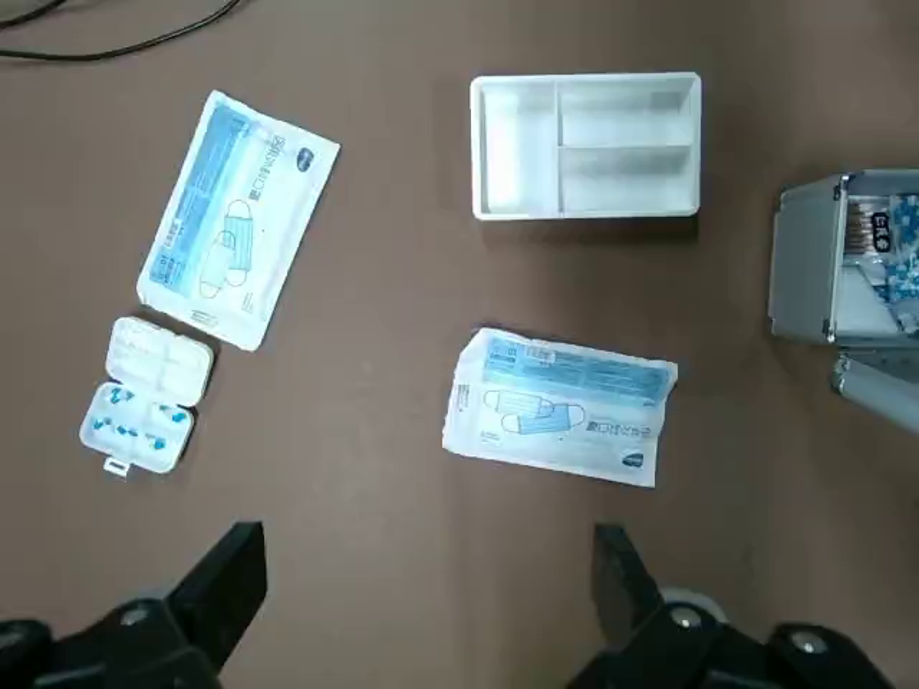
Q1. How long is the pill box at column 138, row 422 from one end to the other? Reply in plain English.
A1. close to 17.7 cm

Q2. Would the pill box at column 138, row 422 make it through a 30 cm-wide passage? (yes/no)
A2. Yes

